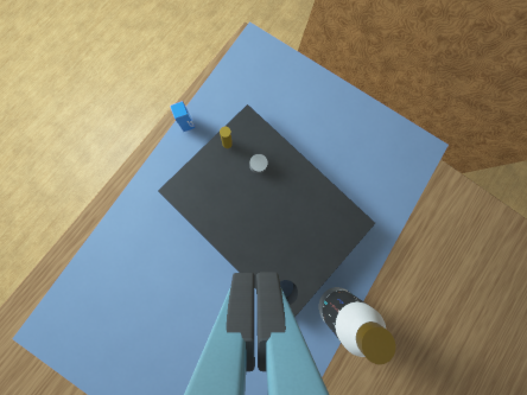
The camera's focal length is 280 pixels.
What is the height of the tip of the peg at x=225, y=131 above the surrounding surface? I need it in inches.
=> 1.9
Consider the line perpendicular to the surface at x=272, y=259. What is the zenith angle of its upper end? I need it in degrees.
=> 0
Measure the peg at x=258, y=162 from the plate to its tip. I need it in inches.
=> 0.6
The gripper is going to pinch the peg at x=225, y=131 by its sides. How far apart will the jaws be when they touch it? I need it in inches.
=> 0.5
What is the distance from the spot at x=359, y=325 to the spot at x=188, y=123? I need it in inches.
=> 11.3
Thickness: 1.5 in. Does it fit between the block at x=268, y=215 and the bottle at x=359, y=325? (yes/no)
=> no
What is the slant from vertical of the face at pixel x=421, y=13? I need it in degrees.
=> 0
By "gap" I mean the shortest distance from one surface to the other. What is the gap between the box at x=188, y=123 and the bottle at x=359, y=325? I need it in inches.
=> 10.6
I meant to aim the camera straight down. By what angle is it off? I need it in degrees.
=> 6
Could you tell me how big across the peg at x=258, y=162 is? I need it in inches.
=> 0.8
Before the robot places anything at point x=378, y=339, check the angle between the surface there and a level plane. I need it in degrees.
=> 0
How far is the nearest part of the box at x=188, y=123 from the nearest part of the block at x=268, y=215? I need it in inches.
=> 1.3
